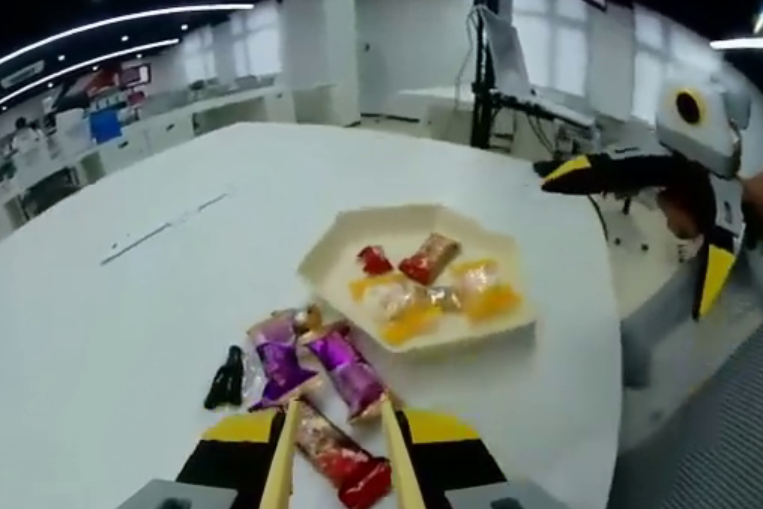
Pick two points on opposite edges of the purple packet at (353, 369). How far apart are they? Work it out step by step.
Real size ~ 2.6 cm
Edges: (332, 382), (366, 362)
Apparent size = sqrt((366 - 332)**2 + (382 - 362)**2) = 39 px
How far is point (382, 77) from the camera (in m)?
4.045
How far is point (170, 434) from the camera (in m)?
0.178
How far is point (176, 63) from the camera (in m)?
4.745
